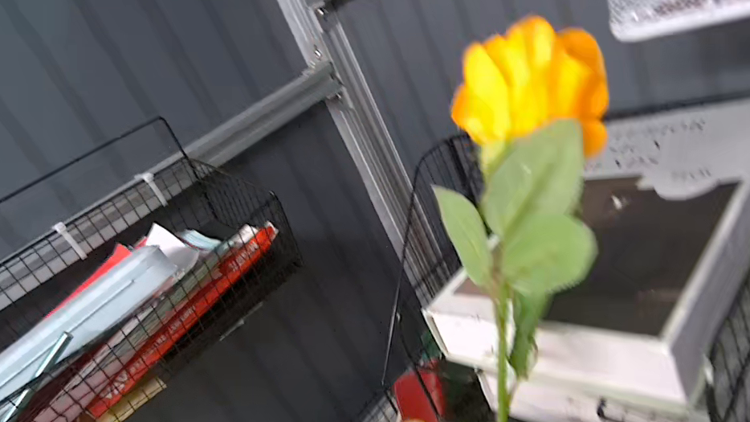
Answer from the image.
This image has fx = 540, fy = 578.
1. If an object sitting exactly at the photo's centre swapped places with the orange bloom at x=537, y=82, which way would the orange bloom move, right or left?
left
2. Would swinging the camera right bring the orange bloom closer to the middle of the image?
yes
